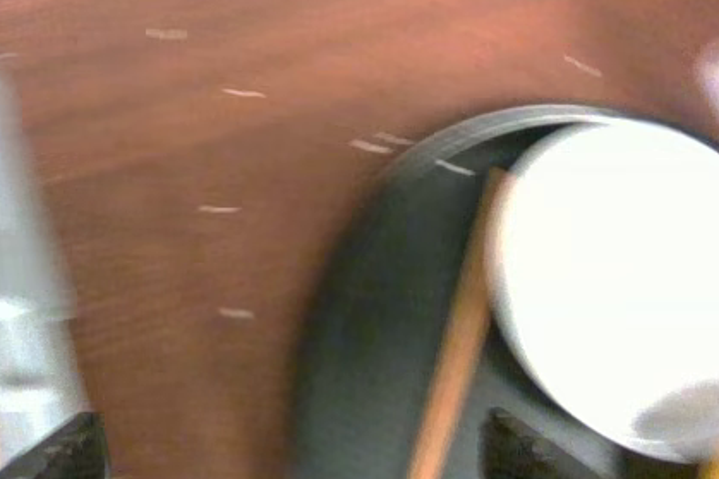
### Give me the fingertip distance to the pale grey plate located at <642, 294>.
~0.313 m

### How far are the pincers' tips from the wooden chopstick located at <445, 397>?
~0.236 m

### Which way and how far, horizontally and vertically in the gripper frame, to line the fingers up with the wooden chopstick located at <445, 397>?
right by 0.082 m; down by 0.142 m

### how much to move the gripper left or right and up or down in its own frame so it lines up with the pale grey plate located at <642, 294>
right by 0.206 m; down by 0.101 m

